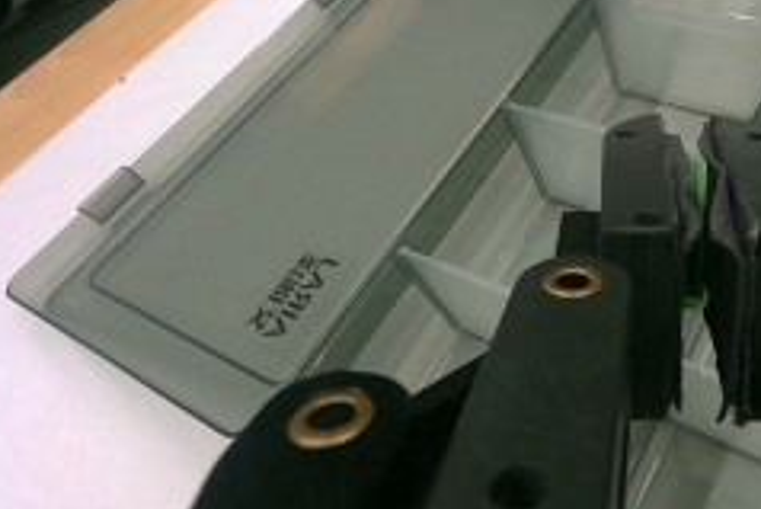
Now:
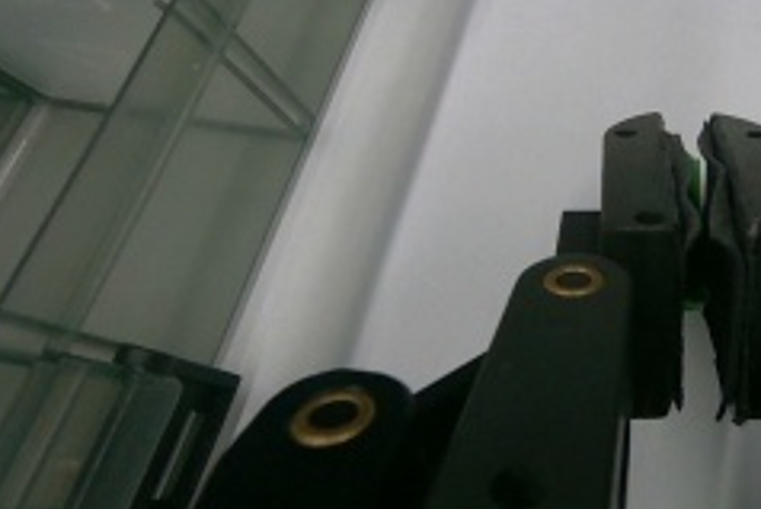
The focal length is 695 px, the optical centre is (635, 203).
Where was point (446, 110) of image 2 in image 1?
out of view
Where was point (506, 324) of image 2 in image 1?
on the gripper
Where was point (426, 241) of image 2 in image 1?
out of view
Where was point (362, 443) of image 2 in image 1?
on the gripper
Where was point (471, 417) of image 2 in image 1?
on the gripper
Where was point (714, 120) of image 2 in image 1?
on the gripper
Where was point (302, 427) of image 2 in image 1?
on the gripper
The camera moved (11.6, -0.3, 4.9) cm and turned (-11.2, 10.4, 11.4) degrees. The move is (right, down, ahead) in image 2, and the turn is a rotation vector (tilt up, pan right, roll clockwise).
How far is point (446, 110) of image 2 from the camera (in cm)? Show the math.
In image 1: out of view, so can't triangulate
Estimated depth ≈ 13.5 cm
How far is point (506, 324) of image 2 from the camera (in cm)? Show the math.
In image 1: it moves with the camera, so can't triangulate
Estimated depth ≈ 6.8 cm
